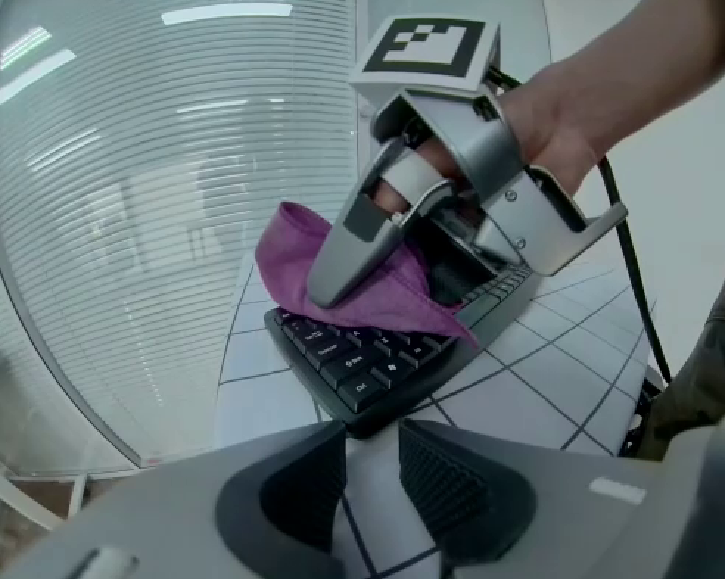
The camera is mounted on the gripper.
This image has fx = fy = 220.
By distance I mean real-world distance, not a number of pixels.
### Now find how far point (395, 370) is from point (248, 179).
0.561m.

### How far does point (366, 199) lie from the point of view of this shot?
0.124m.

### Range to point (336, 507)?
0.071m.

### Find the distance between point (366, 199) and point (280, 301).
0.096m.

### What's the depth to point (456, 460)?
0.045m.

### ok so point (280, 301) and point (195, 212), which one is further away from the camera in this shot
Point (195, 212).

